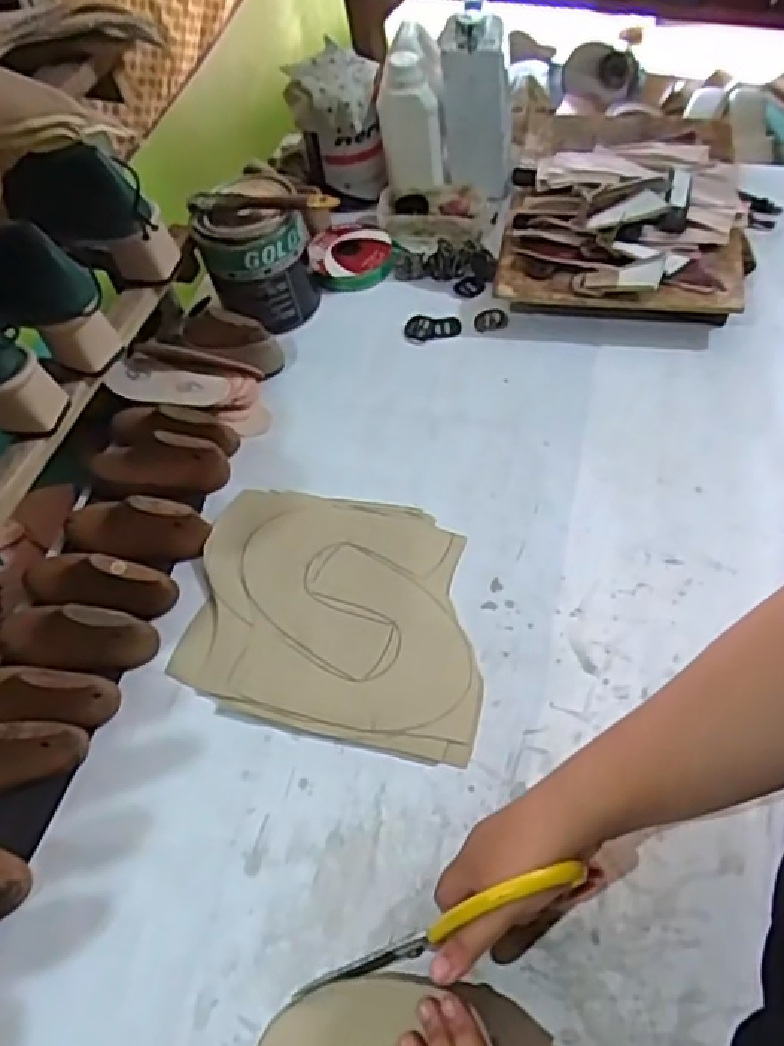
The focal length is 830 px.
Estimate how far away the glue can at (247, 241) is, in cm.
89.0
